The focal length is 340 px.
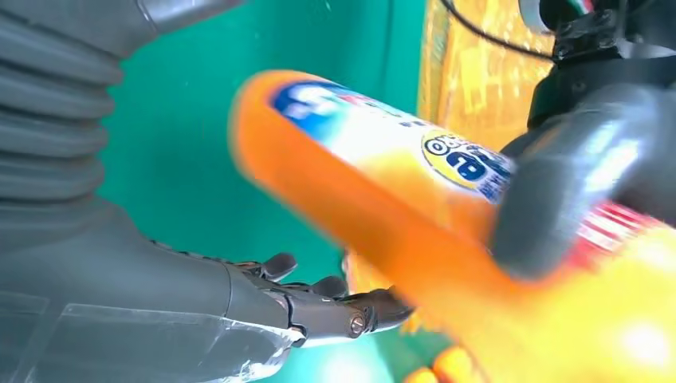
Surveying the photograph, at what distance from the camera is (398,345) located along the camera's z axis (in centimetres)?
64.8

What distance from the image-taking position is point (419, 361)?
698 millimetres

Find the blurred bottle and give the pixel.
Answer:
[383,183]

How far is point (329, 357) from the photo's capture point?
1.853ft
